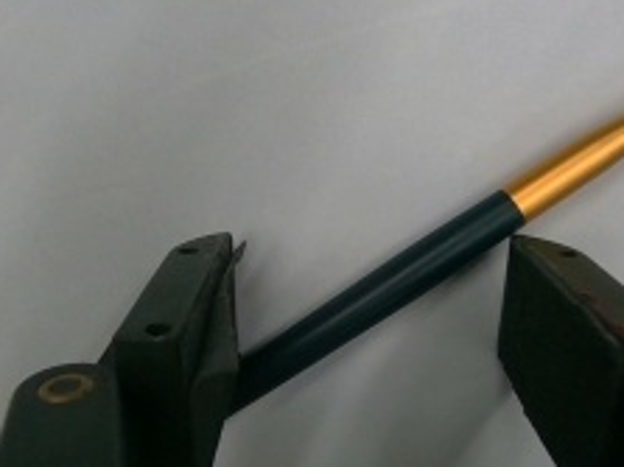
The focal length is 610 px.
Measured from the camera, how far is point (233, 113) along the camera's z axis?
0.109m

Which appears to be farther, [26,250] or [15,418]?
[26,250]

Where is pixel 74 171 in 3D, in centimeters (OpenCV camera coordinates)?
(-4.3, -1.1, 10.9)

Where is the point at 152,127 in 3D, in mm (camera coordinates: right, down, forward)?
(-28, -19, 109)

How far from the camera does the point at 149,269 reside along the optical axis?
108 mm

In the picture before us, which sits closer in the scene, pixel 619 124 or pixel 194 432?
pixel 194 432

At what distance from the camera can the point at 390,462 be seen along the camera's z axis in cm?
10.8

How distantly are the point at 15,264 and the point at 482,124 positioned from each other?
87 mm

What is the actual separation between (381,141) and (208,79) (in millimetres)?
33

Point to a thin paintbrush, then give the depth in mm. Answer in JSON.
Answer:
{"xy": [418, 272], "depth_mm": 106}

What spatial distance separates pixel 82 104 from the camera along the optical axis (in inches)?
4.29

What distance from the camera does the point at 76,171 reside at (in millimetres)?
109

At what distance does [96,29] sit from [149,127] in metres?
0.020

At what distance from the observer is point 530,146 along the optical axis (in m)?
0.109

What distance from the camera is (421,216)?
10.9 centimetres

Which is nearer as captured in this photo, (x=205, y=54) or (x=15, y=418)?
(x=15, y=418)

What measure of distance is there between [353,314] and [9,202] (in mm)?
65

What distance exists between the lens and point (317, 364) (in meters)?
0.108
